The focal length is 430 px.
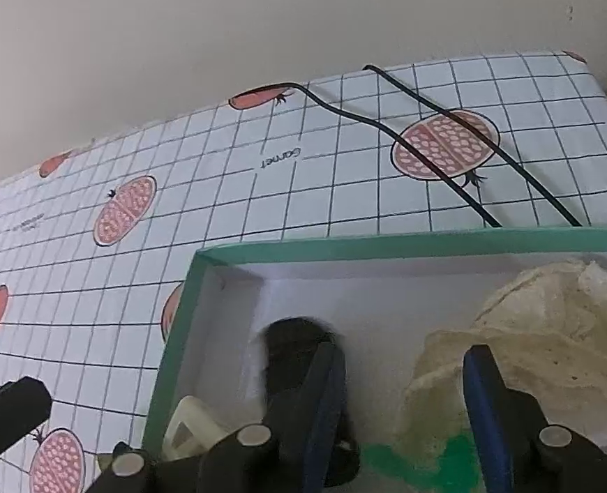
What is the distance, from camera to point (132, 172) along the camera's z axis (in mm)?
369

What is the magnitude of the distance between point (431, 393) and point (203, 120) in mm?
312

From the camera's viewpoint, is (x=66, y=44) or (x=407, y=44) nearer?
(x=407, y=44)

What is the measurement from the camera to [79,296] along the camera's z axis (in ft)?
0.997

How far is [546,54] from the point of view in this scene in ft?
0.900

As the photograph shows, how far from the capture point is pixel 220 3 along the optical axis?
371mm

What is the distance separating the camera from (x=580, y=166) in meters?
0.211

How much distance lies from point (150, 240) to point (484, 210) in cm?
22.9

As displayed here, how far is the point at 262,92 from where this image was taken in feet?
1.187

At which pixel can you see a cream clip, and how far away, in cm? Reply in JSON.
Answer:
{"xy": [193, 425], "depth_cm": 17.3}

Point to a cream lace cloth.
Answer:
(573, 338)

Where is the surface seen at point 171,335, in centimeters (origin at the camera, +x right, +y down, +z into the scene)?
(-6.8, 4.4, 20.9)

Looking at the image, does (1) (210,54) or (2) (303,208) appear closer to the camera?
(2) (303,208)

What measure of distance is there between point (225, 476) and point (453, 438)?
10.1 cm

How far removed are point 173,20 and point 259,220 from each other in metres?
0.272

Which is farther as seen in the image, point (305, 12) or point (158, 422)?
point (305, 12)

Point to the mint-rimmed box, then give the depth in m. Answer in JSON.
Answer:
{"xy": [420, 244], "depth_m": 0.190}

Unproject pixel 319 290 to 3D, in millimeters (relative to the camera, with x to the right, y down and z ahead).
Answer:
(8, 23, 221)

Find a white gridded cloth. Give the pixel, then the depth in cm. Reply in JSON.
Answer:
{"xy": [322, 185], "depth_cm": 27.2}

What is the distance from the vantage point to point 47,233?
0.378 meters

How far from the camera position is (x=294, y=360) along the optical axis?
0.188m
